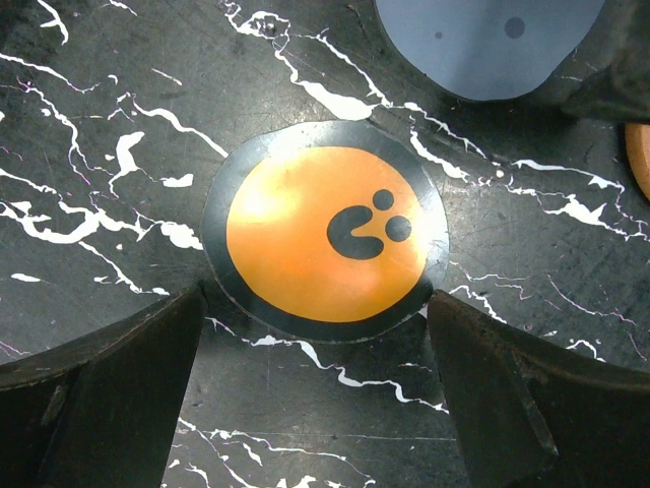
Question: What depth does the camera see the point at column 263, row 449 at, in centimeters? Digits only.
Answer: 16.2

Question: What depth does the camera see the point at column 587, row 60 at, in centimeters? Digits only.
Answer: 14.1

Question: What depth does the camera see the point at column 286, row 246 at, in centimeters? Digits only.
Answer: 14.8

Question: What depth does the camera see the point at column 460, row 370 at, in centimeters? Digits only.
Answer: 11.3

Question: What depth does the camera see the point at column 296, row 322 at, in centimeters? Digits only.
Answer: 15.4

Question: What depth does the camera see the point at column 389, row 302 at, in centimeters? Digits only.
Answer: 15.3

